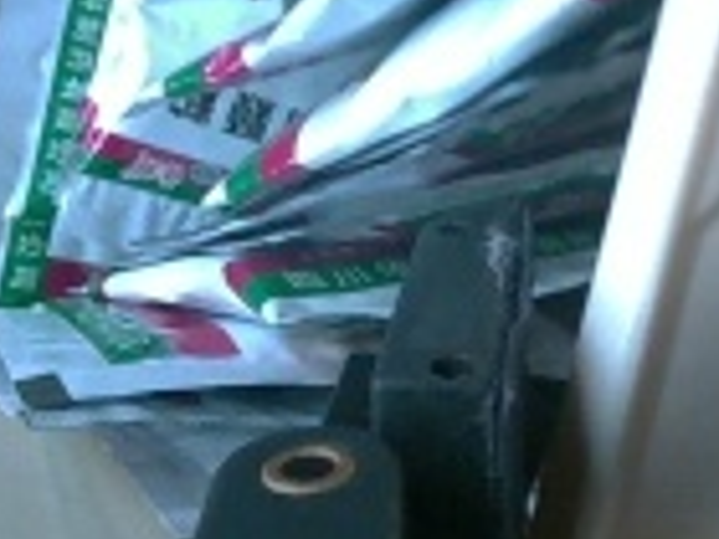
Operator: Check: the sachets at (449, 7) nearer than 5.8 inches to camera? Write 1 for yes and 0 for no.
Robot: 1
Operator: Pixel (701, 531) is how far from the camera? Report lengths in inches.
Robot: It's 3.2 inches away.
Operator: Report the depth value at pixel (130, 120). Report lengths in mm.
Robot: Roughly 168 millimeters from the viewpoint.
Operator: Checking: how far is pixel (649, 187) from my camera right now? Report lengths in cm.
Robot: Maybe 7.3 centimeters.
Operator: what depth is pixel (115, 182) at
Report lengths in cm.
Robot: I'd estimate 17.3 centimeters.
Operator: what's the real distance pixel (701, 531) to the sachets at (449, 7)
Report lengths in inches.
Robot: Best guess: 2.0 inches.
